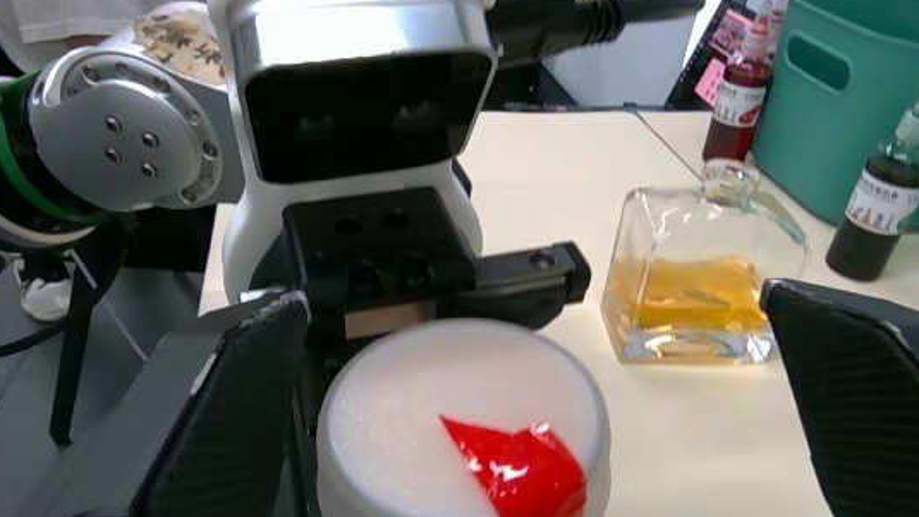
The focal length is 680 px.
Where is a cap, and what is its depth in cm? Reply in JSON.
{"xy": [461, 444], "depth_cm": 8.6}
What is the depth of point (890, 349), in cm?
7.2
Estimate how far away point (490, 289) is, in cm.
12.9
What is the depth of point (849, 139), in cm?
49.4
